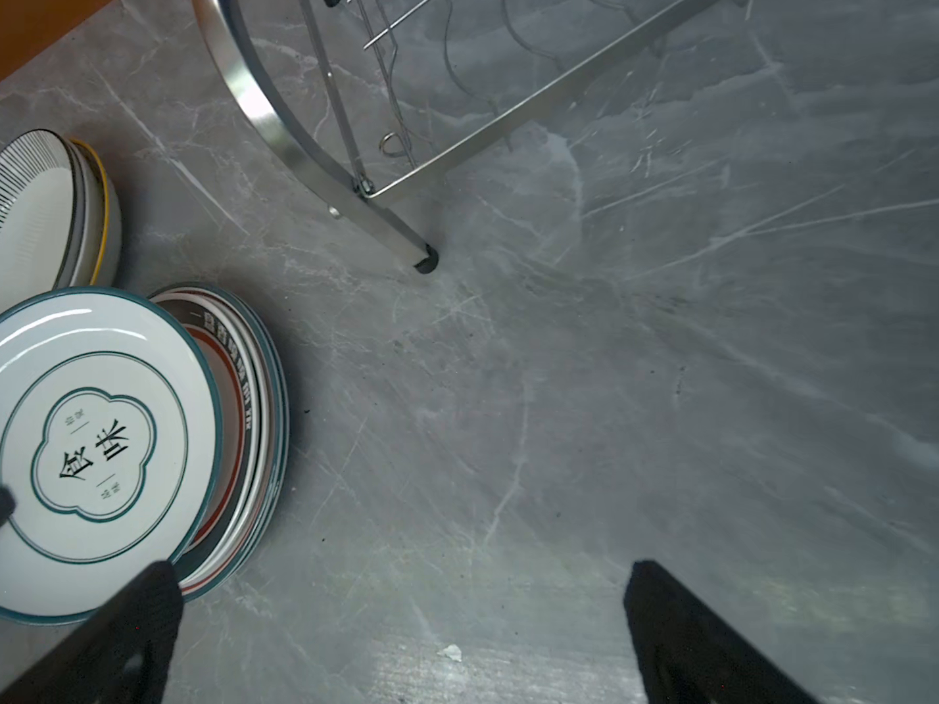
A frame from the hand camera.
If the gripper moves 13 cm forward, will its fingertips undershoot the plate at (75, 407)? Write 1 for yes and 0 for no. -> 1
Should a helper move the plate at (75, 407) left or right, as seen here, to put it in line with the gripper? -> Right.
